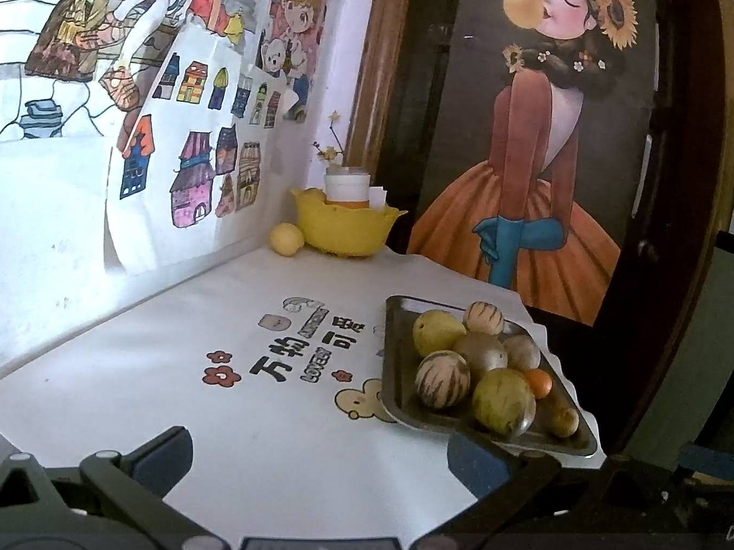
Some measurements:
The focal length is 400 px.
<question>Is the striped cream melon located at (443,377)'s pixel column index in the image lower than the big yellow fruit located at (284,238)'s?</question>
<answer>no</answer>
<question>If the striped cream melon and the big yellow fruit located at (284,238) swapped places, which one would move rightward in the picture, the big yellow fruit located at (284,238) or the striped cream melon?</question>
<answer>the big yellow fruit</answer>
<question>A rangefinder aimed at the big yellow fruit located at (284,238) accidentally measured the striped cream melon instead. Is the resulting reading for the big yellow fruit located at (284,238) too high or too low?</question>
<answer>too low</answer>
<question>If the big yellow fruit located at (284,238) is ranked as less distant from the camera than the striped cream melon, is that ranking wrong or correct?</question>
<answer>wrong</answer>
